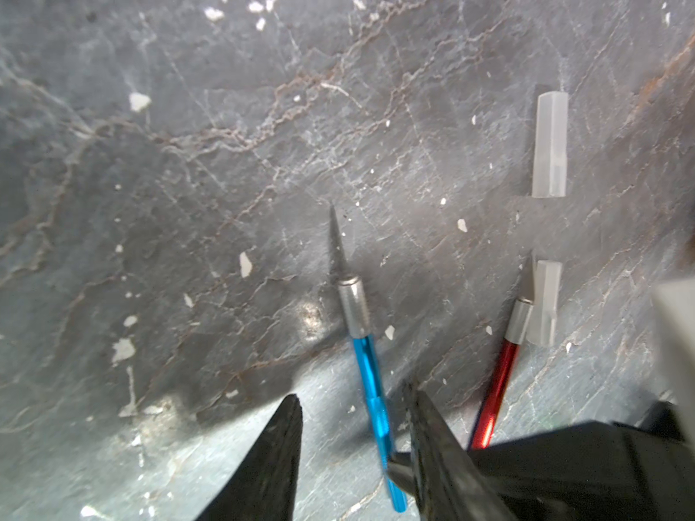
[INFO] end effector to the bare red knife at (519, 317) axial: 52 mm
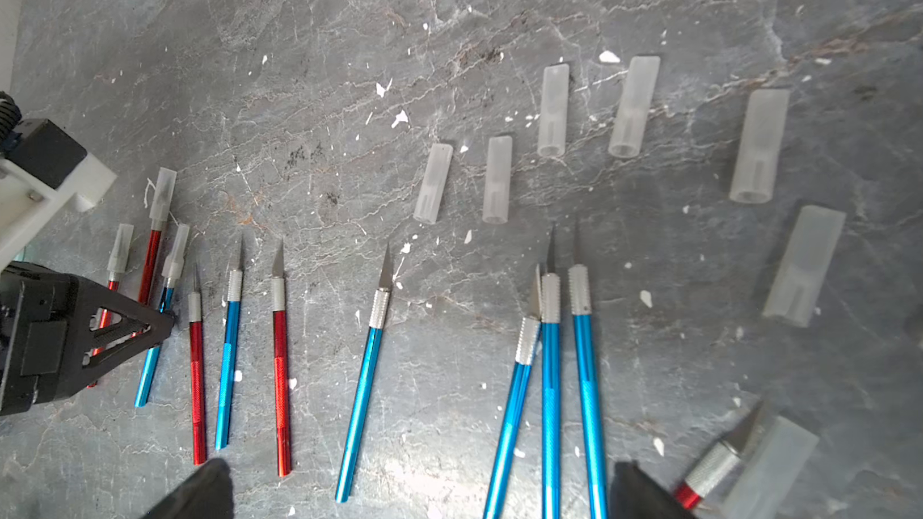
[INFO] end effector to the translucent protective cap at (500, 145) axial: 134 mm
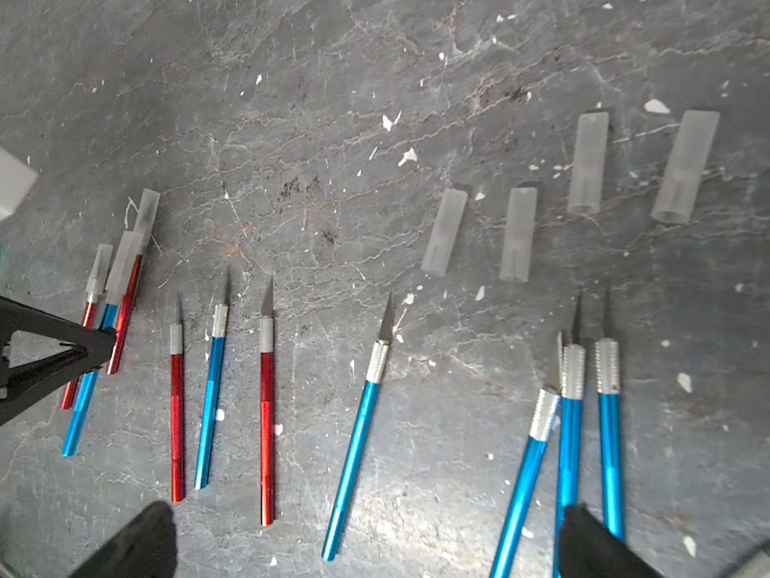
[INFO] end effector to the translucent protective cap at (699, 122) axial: 108 mm
